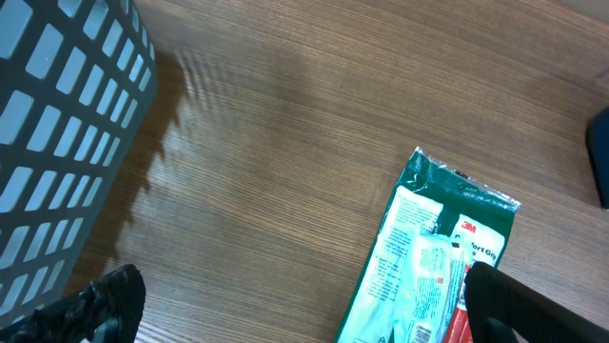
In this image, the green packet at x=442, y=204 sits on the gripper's right.
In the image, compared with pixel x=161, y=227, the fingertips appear lower.
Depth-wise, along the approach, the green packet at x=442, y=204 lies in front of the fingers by 20.6 cm.
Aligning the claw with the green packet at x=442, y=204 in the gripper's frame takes 14.5 cm to the right and 10.1 cm down.
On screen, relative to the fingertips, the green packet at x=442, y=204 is higher.
